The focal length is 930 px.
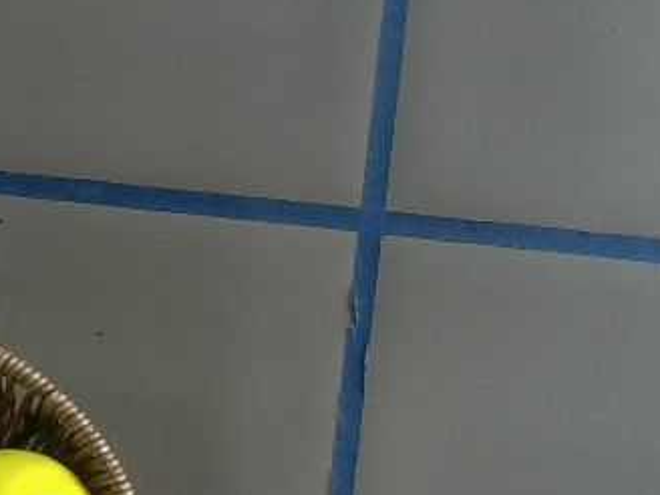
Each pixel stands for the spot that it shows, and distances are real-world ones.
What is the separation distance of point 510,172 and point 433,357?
3.30 inches

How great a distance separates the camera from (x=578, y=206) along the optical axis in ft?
1.30

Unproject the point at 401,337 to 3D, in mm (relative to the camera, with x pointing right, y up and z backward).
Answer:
(30, -38, -393)

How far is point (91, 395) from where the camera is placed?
0.39m

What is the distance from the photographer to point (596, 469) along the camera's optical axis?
1.282 feet

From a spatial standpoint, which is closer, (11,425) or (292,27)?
(11,425)

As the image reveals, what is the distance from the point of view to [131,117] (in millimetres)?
396

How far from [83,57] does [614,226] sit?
0.774 ft

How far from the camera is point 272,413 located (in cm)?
39.1

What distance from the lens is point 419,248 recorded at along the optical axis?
1.295ft

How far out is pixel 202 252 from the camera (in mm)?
394

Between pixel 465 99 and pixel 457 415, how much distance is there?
0.435 ft

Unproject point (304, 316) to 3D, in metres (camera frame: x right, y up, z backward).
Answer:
(-0.011, -0.029, -0.393)

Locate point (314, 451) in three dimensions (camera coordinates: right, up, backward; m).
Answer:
(-0.006, -0.086, -0.390)

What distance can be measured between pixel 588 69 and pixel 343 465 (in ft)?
0.64

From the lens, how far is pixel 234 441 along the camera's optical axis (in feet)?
1.28

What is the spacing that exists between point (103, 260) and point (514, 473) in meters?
0.20

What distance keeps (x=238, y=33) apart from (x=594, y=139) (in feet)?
0.51

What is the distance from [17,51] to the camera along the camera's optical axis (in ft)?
1.30
